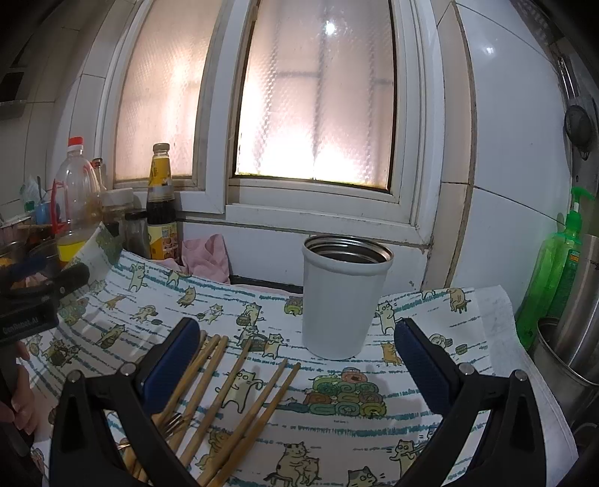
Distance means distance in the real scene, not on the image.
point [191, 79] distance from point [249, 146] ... 0.219m.
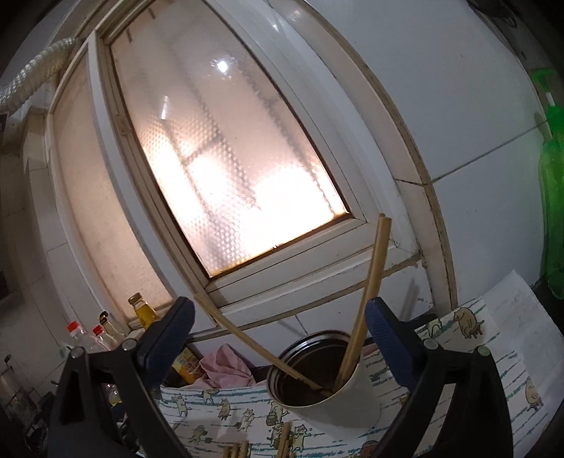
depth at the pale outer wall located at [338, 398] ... 0.122m.
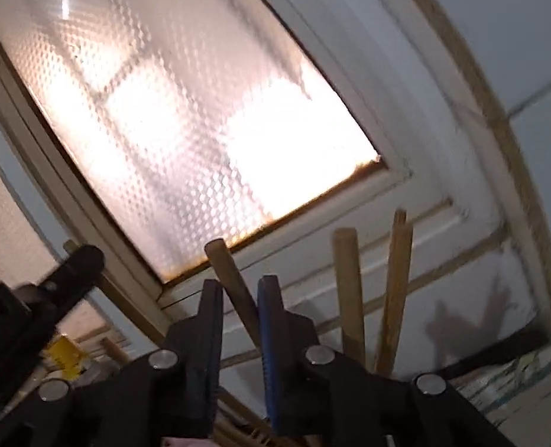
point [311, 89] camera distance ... 0.330m.
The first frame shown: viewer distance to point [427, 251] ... 0.339m.
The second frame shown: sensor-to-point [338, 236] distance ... 0.343m.
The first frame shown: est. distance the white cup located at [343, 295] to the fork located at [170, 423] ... 0.189m.
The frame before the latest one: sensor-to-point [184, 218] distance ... 0.429m.
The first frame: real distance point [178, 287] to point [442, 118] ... 0.512m.
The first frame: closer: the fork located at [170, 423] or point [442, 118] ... The fork located at [170, 423].
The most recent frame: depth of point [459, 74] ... 0.133m.
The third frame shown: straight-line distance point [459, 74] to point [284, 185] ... 0.254m.
